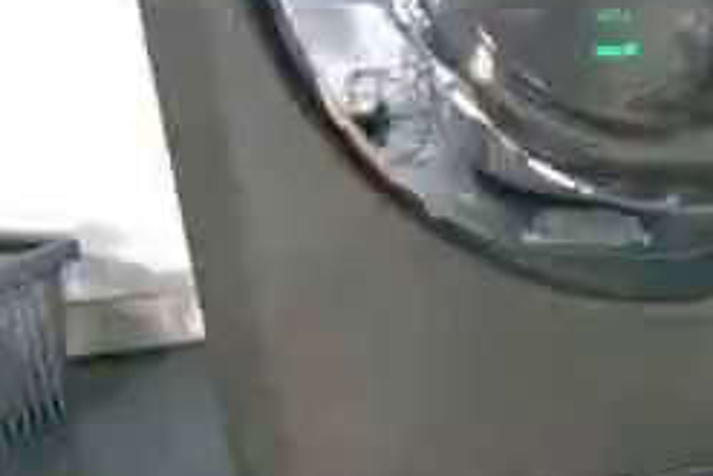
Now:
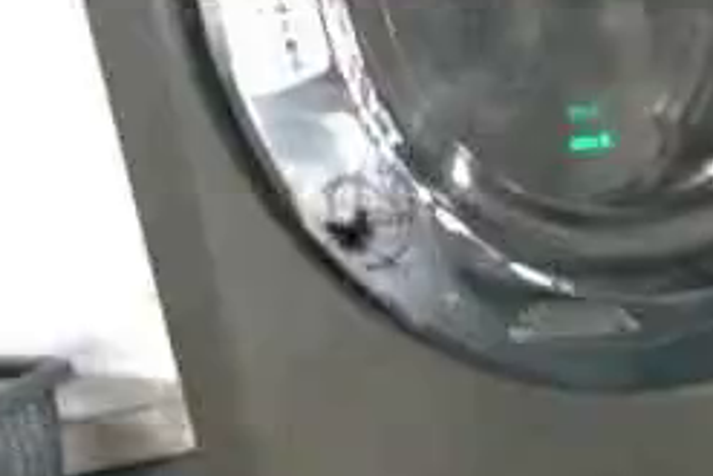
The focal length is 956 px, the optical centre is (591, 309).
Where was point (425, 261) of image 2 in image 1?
[444, 159]
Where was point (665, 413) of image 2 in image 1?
[673, 330]
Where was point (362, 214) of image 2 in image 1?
[383, 107]
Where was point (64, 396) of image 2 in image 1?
[71, 276]
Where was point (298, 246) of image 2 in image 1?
[321, 132]
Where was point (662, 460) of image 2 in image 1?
[666, 376]
